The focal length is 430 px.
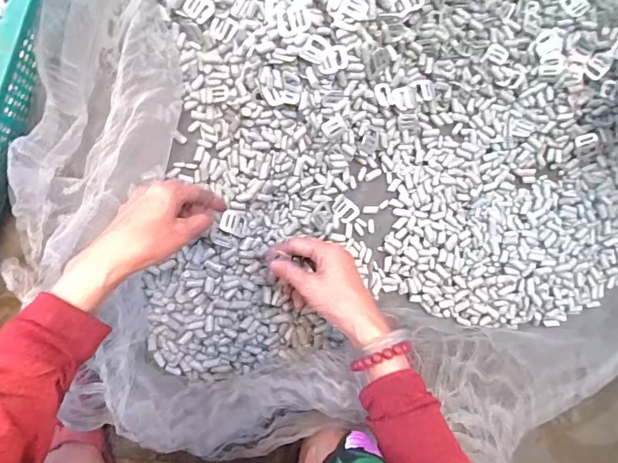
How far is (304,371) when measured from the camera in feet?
1.476

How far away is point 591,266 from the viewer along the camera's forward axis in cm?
56.5

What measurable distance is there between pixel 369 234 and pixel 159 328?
10.81 inches

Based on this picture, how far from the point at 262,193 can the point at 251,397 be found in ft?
0.738

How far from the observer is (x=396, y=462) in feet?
1.138

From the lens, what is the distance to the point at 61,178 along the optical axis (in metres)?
0.403

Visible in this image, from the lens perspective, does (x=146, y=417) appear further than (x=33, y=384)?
Yes

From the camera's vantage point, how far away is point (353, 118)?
50.0 cm

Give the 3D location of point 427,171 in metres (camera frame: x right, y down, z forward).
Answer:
(0.151, -0.076, 0.546)

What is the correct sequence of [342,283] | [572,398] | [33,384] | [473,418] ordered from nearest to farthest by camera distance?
[33,384]
[342,283]
[473,418]
[572,398]

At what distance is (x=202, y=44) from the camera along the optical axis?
48.9 centimetres

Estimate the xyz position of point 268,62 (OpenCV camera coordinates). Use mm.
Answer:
(-44, -185, 469)

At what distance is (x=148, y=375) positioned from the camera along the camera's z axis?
18.13 inches

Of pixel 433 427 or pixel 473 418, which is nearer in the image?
pixel 433 427

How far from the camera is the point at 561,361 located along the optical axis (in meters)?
0.529

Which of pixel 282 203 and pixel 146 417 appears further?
pixel 282 203

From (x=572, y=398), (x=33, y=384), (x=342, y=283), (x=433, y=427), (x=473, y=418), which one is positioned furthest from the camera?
(x=572, y=398)

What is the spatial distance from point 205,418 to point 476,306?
34.6cm

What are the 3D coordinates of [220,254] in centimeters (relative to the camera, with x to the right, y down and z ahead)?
(-9.9, 2.6, 47.9)

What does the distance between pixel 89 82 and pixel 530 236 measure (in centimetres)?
52.7

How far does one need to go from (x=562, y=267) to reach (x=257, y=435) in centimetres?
41.6

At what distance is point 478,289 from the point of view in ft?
1.762

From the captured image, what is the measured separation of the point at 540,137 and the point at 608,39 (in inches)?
5.70
